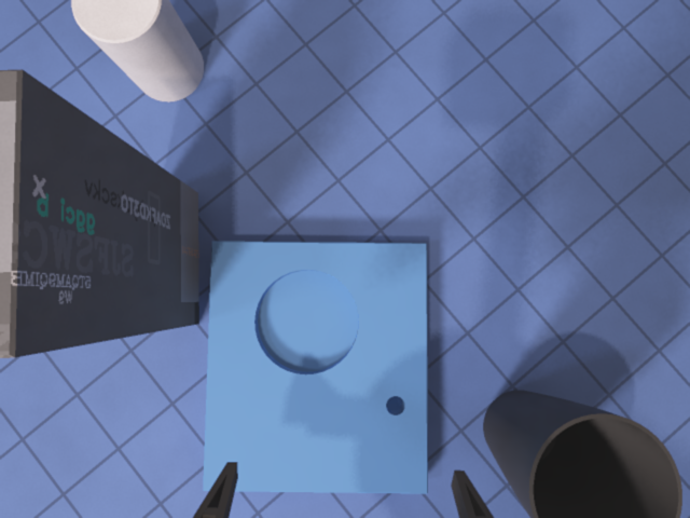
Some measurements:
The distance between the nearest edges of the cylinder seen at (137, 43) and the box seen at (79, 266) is 2 inches.
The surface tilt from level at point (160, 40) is 90°.
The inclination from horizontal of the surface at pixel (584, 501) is 84°.
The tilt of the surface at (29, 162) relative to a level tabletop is 90°.
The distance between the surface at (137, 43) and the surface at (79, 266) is 4 inches.
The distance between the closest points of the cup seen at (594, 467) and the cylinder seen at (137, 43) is 9 inches.
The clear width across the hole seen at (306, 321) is 2 inches.
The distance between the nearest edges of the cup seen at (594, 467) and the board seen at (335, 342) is 1 inch.
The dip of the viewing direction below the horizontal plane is 85°.
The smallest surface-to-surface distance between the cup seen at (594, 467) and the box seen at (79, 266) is 6 inches.
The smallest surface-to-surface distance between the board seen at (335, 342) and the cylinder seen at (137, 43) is 3 inches.
